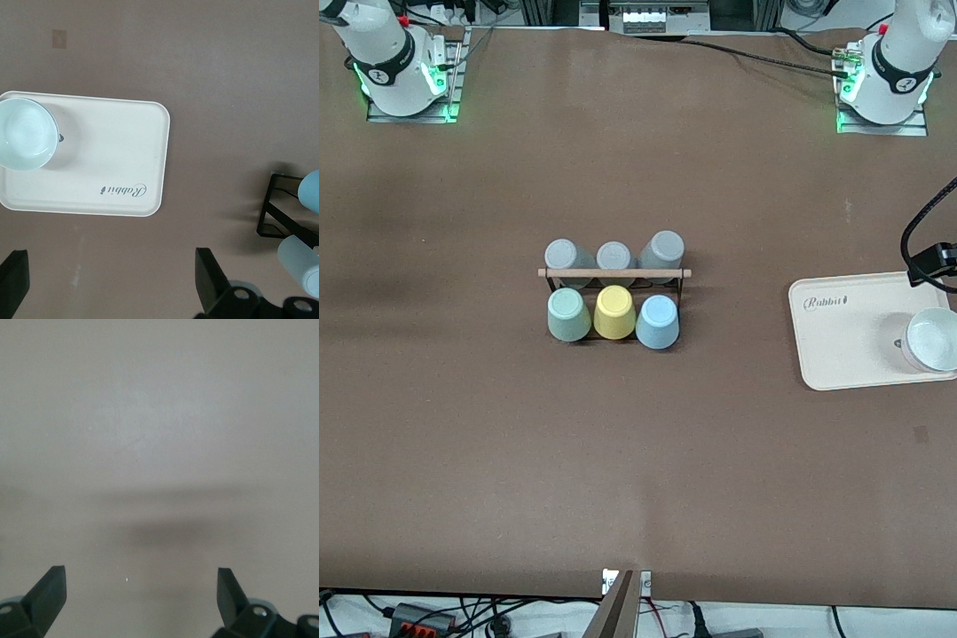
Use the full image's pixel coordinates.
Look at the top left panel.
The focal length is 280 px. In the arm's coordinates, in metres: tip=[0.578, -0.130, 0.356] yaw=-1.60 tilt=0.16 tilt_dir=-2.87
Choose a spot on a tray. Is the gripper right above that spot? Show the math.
Tray: pixel (115, 174)
Where the gripper would land: (115, 134)
Offset right in the picture ≈ -0.004 m
Offset up in the picture ≈ -0.075 m
Picture right, in the arm's axes = (cos(yaw), sin(yaw)) = (cos(-1.60), sin(-1.60)) = (-0.029, -1.000)
Picture up, in the arm's axes = (-sin(yaw), cos(yaw)) = (1.000, -0.029)
Move = offset right × picture right + offset up × picture up = -0.004 × (-0.029, -1.000) + (-0.075) × (1.000, -0.029) = (-0.075, 0.006) m
Goal = tip + move = (0.578, -0.130) + (-0.075, 0.006) = (0.503, -0.124) m
Length of the move = √((-0.075)² + 0.006²) = 0.075 m
Lined up (within 0.02 m)? 0.075 ≥ 0.02, so no
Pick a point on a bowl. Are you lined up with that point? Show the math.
Bowl: pixel (19, 133)
Where the gripper would land: (115, 134)
Offset right in the picture ≈ -0.166 m
Offset up in the picture ≈ 0.011 m
Picture right, in the arm's axes = (cos(yaw), sin(yaw)) = (cos(-1.60), sin(-1.60)) = (-0.029, -1.000)
Picture up, in the arm's axes = (-sin(yaw), cos(yaw)) = (1.000, -0.029)
Move = offset right × picture right + offset up × picture up = -0.166 × (-0.029, -1.000) + 0.011 × (1.000, -0.029) = (0.016, 0.166) m
Goal = tip + move = (0.578, -0.130) + (0.016, 0.166) = (0.594, 0.036) m
Length of the move = √(0.016² + 0.166²) = 0.167 m
Lined up (within 0.02 m)? 0.167 ≥ 0.02, so no
